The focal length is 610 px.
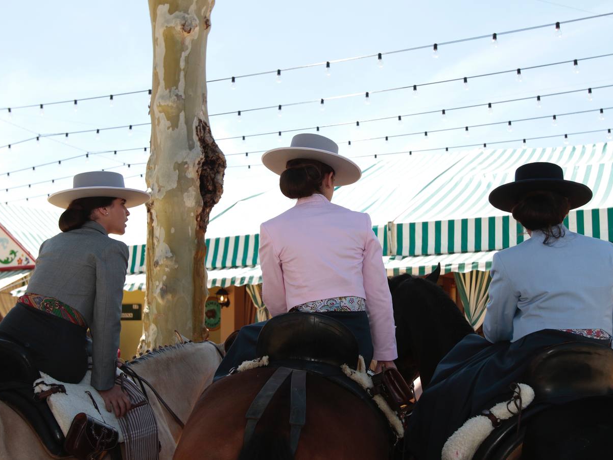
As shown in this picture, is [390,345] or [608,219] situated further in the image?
[608,219]

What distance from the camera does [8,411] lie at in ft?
8.10

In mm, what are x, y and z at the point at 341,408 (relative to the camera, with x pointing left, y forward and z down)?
(-116, 2000, 590)

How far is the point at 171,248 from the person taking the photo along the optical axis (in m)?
5.37

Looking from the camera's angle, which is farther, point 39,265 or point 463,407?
point 39,265

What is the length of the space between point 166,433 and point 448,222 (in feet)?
23.2

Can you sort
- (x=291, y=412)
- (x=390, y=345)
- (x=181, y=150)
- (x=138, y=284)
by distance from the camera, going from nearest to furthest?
(x=291, y=412), (x=390, y=345), (x=181, y=150), (x=138, y=284)

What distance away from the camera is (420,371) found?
335 centimetres

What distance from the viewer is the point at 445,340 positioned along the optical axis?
10.6 ft

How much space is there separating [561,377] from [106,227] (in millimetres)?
2316

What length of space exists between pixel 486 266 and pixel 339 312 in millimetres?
6560

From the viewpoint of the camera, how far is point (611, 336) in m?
2.32

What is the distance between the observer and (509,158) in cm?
1227

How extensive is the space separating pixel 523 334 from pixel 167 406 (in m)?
1.99

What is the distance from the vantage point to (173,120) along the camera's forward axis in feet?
17.9

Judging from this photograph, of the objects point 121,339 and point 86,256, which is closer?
point 86,256

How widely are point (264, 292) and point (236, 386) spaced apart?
68 cm

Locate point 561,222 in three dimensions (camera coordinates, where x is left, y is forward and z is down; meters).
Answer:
(-1.05, 2.48, -0.03)

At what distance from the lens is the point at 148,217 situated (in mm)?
5471

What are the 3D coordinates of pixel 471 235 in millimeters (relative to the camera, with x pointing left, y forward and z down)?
(-2537, 9291, 83)

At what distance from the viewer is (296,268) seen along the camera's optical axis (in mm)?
2554

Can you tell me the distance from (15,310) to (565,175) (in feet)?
30.0

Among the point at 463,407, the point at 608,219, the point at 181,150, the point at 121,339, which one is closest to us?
the point at 463,407
